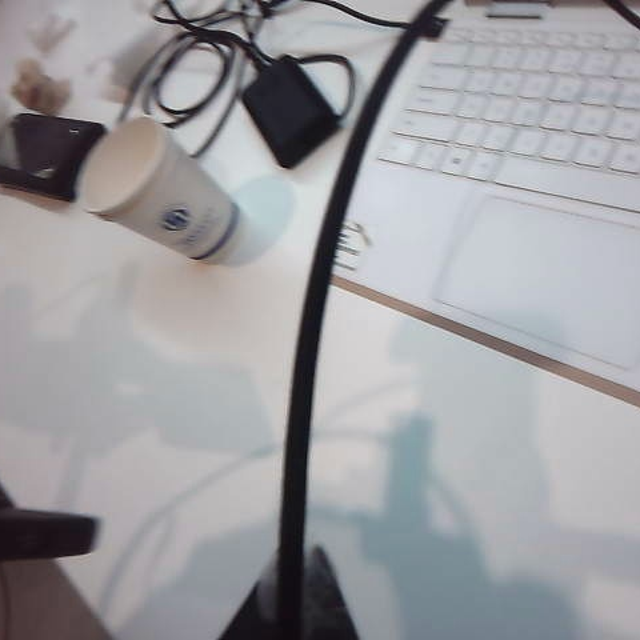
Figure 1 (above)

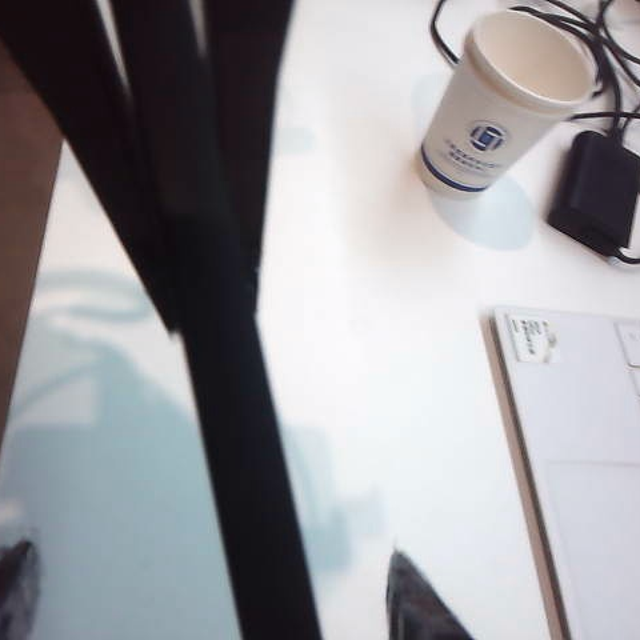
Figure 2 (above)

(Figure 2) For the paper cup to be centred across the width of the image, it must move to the left.
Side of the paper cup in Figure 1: left.
